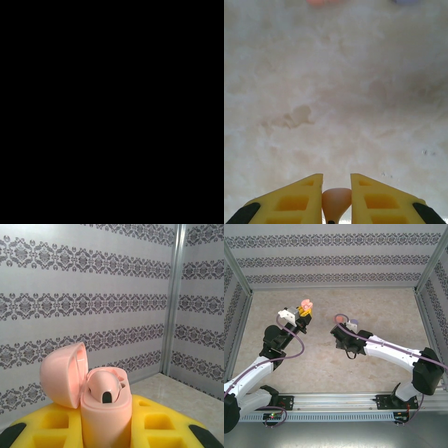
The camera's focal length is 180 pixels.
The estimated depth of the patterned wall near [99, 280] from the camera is 618 mm.
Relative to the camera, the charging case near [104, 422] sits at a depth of 63 mm.
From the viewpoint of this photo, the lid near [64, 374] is 66 mm away.
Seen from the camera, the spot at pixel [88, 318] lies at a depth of 622 mm.
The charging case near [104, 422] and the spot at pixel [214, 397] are 863 mm apart.
